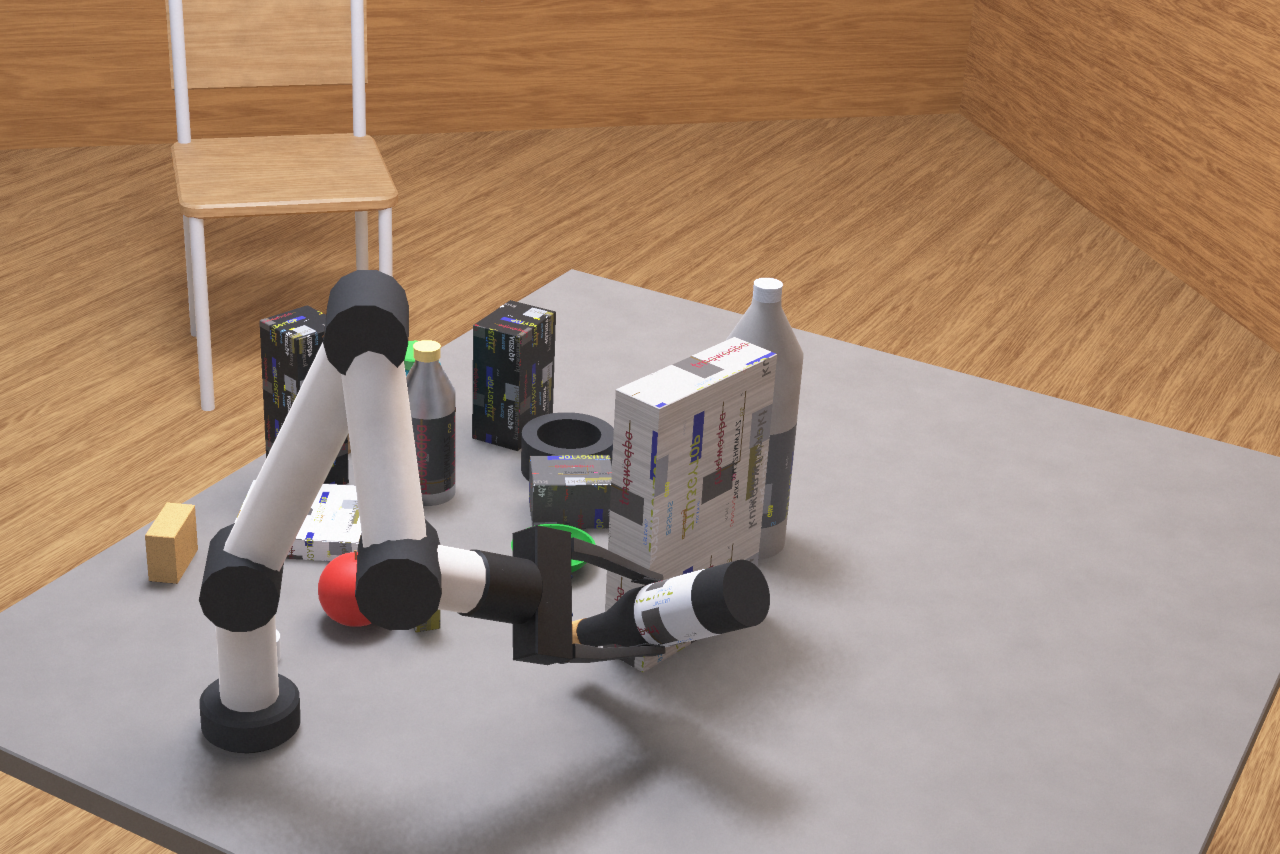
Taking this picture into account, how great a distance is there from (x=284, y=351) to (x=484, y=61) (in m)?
3.63

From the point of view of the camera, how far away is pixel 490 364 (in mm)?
2197

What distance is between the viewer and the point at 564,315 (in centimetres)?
259.7

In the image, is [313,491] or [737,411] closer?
[313,491]

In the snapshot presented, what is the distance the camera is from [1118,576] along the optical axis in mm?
2042

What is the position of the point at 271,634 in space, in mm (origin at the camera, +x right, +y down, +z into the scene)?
(-332, 187, 1667)

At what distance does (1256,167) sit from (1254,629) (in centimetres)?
277.3

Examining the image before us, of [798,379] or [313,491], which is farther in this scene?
[798,379]

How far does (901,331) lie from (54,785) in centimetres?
306.3

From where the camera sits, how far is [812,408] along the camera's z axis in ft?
7.79

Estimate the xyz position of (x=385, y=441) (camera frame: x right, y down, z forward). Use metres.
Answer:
(-0.208, 0.012, 1.513)

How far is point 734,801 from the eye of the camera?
1661 millimetres

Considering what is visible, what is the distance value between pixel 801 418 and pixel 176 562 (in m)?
0.82

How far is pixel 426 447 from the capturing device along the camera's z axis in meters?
2.07

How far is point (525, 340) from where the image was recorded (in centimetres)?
217.5

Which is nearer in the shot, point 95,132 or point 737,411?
point 737,411

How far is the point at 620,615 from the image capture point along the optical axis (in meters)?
1.71

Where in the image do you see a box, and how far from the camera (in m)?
(512, 372), 2.187 m
